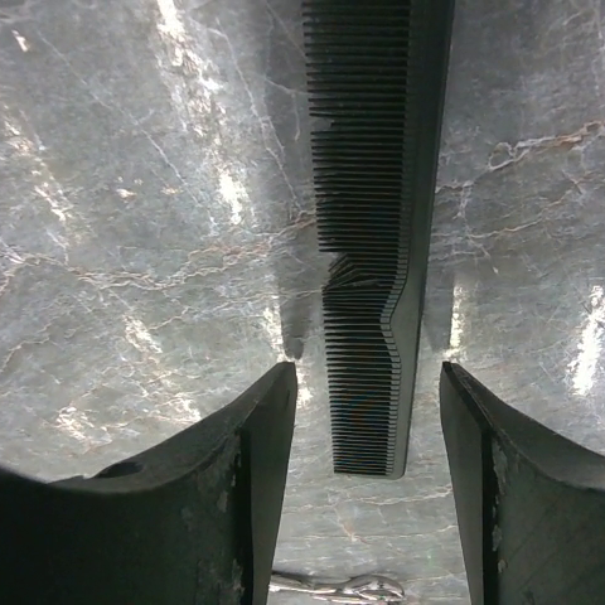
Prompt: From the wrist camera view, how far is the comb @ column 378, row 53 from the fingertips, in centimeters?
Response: 8.8 cm.

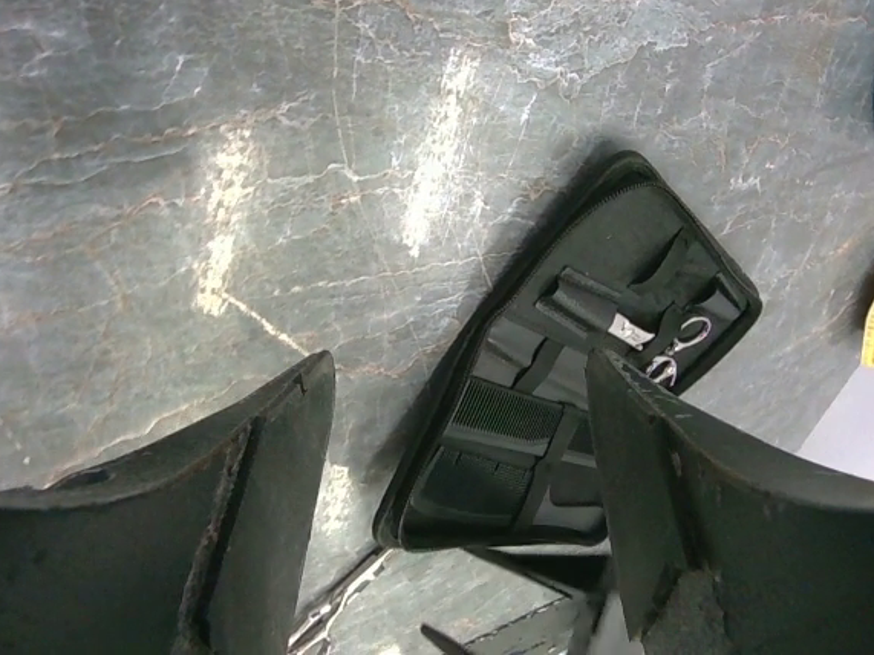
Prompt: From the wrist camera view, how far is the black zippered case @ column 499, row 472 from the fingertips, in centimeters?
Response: 18.9 cm.

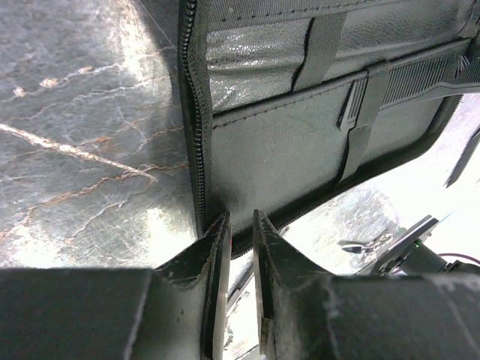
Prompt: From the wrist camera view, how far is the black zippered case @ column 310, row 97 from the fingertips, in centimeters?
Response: 6.8 cm.

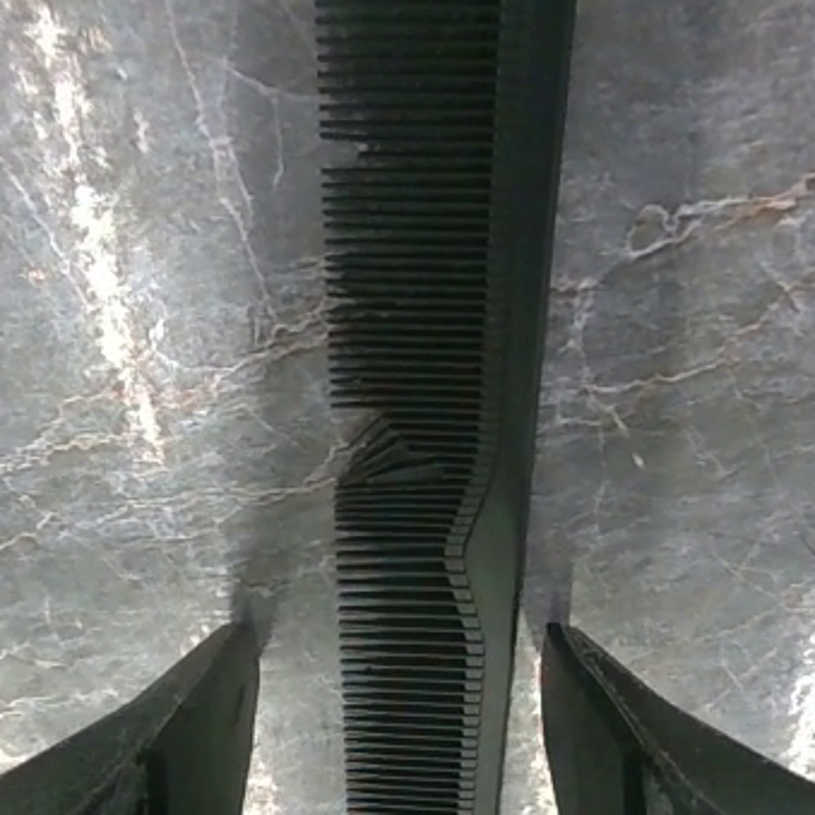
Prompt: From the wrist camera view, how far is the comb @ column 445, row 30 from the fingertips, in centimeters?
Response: 8.8 cm.

